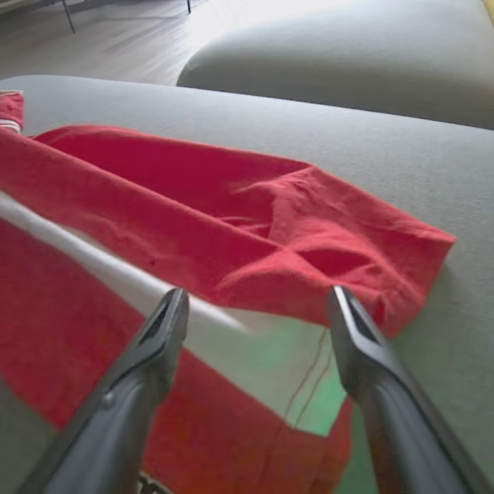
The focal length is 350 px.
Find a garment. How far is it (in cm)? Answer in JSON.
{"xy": [152, 225], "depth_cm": 18.9}
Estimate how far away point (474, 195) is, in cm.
25.5
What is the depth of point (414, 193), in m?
0.256
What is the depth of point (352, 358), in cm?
8.1
